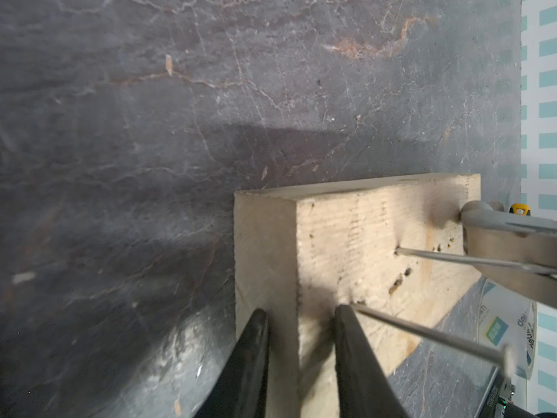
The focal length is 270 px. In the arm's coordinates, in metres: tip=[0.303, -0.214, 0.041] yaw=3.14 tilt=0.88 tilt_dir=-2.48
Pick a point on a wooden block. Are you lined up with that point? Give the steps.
Wooden block: pixel (318, 237)
Where the gripper would land if lowered straight down: (299, 324)
Gap right in the image ~ 0.000 m
Gap up in the image ~ 0.030 m
Image right, in the arm's axes = (cos(yaw), sin(yaw)) = (cos(3.14), sin(3.14)) = (-1.000, 0.002)
Image up, in the arm's axes = (-sin(yaw), cos(yaw)) = (-0.002, -1.000)
Move = gap right * image right + gap up * image up = 0.000 * (-1.000, 0.002) + 0.030 * (-0.002, -1.000) = (0.000, -0.030) m
Goal = tip + move = (0.303, -0.214) + (0.000, -0.030) = (0.303, -0.244) m
Length of the move = sqrt(0.000**2 + (-0.030)**2) = 0.030 m
Lined up (within 0.02 m)? 0.030 >= 0.02, so no
